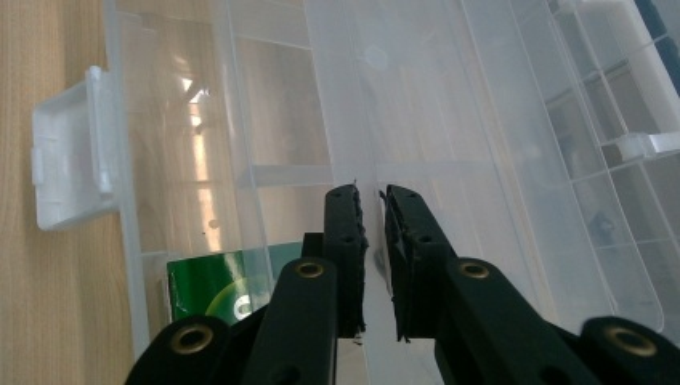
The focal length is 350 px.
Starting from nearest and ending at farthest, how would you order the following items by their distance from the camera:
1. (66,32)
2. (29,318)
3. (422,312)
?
(422,312) < (29,318) < (66,32)

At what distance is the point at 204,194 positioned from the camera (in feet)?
0.859

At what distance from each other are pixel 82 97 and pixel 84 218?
0.062 meters

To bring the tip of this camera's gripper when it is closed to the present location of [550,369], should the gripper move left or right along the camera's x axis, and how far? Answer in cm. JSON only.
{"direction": "right", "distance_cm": 2.1}

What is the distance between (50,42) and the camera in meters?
0.243

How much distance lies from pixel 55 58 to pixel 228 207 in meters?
0.157

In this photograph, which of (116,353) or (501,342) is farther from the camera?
(116,353)

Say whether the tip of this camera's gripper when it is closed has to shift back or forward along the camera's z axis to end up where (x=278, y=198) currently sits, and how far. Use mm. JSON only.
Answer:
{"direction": "forward", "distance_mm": 148}

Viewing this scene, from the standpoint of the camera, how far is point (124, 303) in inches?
8.63

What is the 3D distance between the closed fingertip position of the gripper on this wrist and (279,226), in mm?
156

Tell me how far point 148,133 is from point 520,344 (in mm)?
274

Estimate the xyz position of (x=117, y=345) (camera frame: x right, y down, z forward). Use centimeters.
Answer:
(-13.5, 9.4, 21.1)

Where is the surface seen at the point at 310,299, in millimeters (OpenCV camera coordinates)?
(-5, 20, 64)

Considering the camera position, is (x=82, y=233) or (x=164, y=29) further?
(x=164, y=29)

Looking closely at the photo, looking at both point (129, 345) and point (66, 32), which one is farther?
point (66, 32)

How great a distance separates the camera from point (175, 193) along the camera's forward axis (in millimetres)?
255

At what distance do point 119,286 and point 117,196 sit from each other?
0.333 ft

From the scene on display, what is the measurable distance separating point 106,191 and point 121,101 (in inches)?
1.73

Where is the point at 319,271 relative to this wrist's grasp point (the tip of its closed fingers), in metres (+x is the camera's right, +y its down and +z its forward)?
(-0.013, 0.010, -0.040)

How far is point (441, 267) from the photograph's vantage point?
7.6 centimetres

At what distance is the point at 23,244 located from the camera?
203 millimetres

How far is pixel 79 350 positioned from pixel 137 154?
0.129 metres

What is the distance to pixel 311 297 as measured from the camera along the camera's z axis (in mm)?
64

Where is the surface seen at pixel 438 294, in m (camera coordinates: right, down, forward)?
(0.022, 0.022, 0.076)

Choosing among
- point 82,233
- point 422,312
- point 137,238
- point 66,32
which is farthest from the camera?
point 66,32

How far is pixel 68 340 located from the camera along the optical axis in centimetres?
20.1

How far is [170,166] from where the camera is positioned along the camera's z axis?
25.8 centimetres
